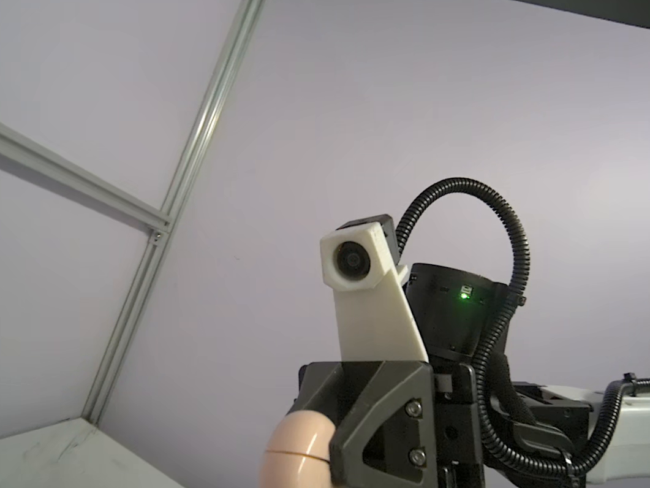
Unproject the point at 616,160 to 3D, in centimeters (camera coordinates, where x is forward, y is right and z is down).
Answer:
(73.5, 44.3, -11.4)

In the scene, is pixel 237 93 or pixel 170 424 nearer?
pixel 170 424

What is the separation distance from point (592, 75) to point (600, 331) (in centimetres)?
38.1

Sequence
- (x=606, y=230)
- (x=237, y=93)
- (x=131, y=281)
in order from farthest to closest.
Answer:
(x=237, y=93), (x=131, y=281), (x=606, y=230)

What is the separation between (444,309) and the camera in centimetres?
29.8

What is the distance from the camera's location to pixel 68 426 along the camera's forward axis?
0.65m

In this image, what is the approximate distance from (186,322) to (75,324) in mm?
201

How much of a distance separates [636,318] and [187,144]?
2.626 ft

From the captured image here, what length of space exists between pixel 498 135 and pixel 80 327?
783mm

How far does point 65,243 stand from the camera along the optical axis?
1.929 feet

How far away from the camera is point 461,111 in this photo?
78.0 cm

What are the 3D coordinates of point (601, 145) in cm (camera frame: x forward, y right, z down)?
(74.2, 42.5, -13.8)

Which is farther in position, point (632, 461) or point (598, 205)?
point (598, 205)

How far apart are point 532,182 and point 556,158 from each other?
49 millimetres

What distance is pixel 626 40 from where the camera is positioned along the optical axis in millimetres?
766

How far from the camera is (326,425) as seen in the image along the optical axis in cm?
16.3

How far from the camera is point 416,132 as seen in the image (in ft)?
2.57

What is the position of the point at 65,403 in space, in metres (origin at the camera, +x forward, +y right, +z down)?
(0.688, -0.487, 0.278)

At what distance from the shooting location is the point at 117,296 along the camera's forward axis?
0.74m

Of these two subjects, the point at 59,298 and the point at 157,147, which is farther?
the point at 157,147

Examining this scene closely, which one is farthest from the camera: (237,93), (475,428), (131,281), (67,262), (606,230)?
(237,93)

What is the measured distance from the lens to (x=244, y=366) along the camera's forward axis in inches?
29.45

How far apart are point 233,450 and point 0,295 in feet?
1.50
